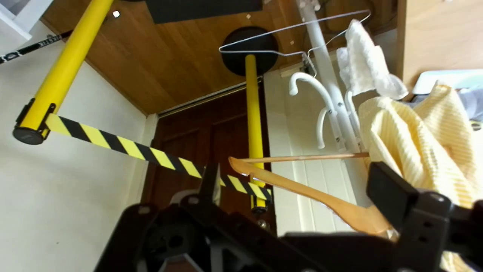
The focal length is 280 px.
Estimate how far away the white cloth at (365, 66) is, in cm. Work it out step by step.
Actual size ≈ 11.7 cm
Edges: (343, 81), (383, 55)
Apparent size = sqrt((383 - 343)^2 + (81 - 55)^2) = 48 px
Depth = focal length * actual size / apparent size = 280 * 11.7 / 48 = 68.2 cm
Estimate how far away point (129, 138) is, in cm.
188.0
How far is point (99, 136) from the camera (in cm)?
75.1
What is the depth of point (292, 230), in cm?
120.3
